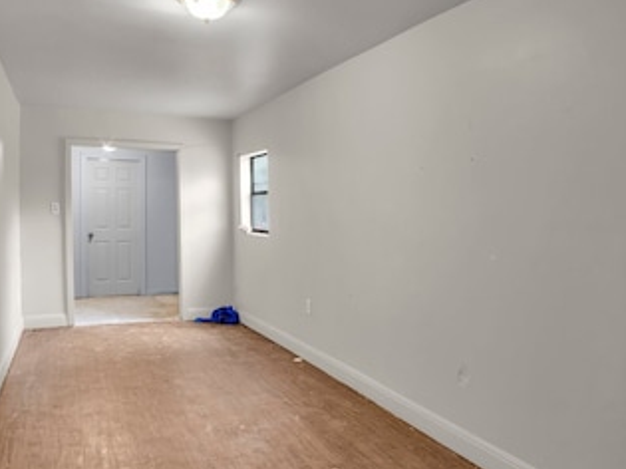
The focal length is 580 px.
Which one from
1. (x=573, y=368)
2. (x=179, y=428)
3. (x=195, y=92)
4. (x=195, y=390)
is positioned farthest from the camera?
(x=195, y=92)

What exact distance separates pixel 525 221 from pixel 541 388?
71 cm

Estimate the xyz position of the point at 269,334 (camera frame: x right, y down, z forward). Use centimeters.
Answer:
(-41, 94, 557)

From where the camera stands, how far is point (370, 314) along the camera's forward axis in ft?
12.5

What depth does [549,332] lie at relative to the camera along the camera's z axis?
2471mm

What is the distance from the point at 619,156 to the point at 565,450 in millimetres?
1193

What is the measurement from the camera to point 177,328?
603 cm

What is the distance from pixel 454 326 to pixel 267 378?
1728mm

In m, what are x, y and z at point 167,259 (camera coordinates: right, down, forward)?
(-2.13, 0.35, 8.59)

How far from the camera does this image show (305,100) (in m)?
4.68

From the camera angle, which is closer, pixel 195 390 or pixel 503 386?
pixel 503 386

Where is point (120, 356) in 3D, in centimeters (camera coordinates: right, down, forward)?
(-161, 101, 491)

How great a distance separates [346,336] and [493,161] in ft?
6.09

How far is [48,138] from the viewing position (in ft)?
19.1

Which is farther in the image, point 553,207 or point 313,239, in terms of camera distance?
point 313,239

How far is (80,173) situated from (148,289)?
1.86 metres

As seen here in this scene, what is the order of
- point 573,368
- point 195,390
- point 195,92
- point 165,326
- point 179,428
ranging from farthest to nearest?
point 165,326
point 195,92
point 195,390
point 179,428
point 573,368

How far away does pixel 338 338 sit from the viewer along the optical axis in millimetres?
4248

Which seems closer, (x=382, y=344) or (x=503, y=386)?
(x=503, y=386)

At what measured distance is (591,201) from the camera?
89.4 inches

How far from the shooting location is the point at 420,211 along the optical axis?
10.7 ft

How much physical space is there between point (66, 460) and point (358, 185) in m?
2.32

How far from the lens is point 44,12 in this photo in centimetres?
300
